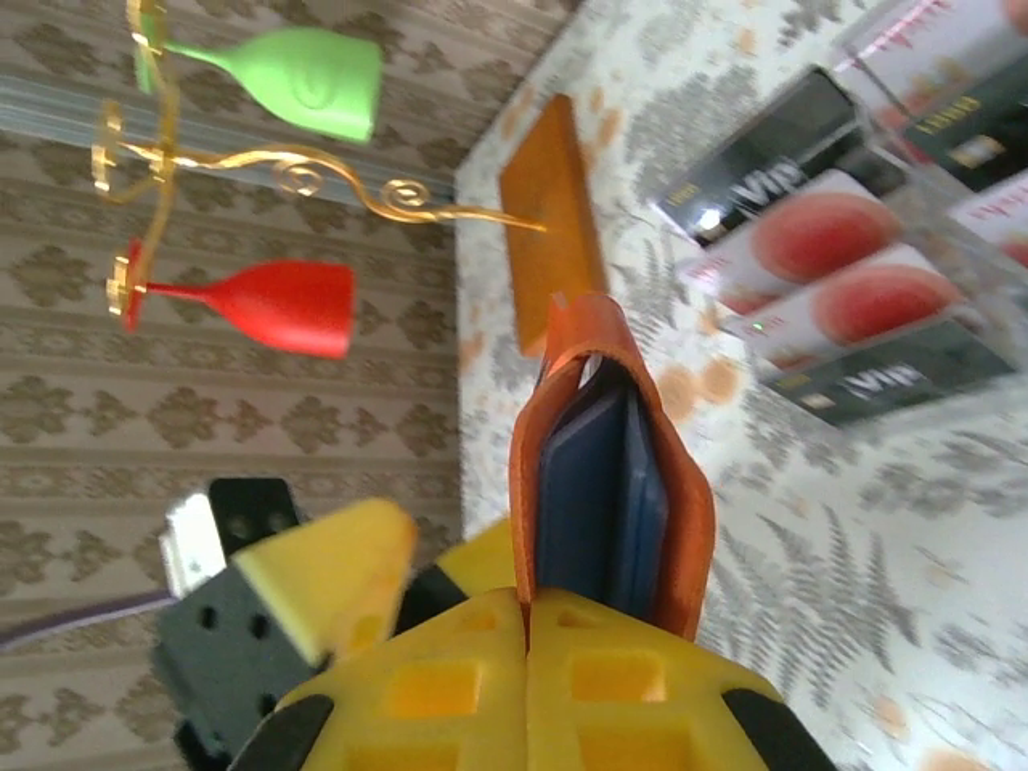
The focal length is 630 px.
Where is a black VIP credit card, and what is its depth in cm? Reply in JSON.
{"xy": [934, 362], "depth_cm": 24.7}
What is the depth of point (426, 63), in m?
0.657
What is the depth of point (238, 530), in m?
0.231
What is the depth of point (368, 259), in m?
0.823
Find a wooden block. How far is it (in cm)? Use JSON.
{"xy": [543, 185], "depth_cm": 57.1}
